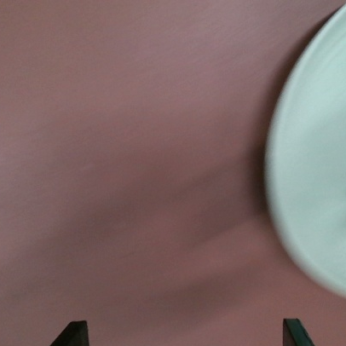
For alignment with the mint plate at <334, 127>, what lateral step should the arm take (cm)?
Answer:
Roughly 8.9 centimeters right for the mint plate at <334, 127>.
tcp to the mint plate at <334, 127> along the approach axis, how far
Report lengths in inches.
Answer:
About 1.9 inches along the axis.
